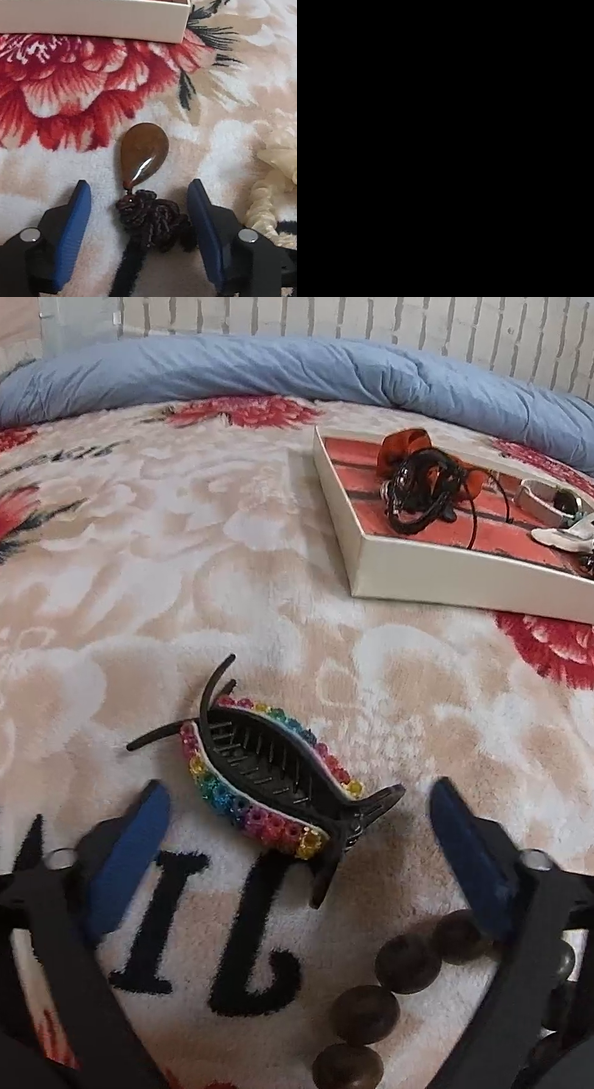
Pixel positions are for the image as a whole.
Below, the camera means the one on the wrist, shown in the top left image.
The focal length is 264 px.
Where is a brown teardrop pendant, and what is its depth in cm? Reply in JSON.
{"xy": [143, 155], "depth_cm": 13.5}
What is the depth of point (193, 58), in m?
0.196
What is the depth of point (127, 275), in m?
0.096
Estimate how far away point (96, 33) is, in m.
0.195
